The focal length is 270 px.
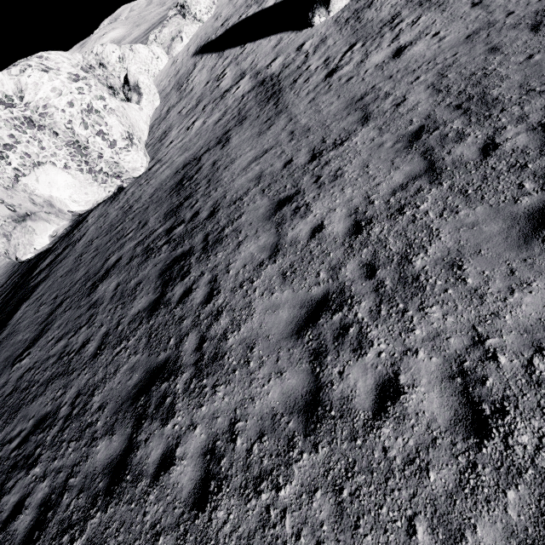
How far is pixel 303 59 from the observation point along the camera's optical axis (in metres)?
15.9

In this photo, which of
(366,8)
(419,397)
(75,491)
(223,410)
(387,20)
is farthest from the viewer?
(366,8)

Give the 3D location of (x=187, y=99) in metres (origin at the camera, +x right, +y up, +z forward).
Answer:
(-7.15, 14.63, 23.00)

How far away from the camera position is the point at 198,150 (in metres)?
15.4

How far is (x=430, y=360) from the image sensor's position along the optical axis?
13.2 ft

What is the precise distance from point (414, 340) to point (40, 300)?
664 inches

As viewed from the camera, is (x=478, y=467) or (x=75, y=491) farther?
(x=75, y=491)

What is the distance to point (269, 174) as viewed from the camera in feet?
32.6

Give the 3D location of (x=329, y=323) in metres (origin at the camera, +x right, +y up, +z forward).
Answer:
(1.07, -0.96, 5.16)

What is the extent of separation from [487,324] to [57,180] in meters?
20.0

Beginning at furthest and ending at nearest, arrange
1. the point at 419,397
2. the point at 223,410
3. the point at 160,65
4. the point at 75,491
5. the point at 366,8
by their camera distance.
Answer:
the point at 160,65 > the point at 366,8 > the point at 75,491 > the point at 223,410 > the point at 419,397

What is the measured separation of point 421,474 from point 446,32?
14.5 metres

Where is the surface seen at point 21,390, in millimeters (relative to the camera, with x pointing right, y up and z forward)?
(-8297, -3902, 9016)

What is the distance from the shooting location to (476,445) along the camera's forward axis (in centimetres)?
326

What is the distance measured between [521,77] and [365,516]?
10247mm

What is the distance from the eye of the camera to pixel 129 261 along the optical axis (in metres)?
11.2

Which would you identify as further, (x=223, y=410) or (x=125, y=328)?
(x=125, y=328)

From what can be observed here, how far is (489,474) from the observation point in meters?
3.07

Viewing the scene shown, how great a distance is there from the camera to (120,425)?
5.99 metres

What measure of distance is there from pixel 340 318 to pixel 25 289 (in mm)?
19837

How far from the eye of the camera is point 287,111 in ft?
42.1

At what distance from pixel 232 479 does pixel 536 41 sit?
43.1 feet

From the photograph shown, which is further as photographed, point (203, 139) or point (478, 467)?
point (203, 139)
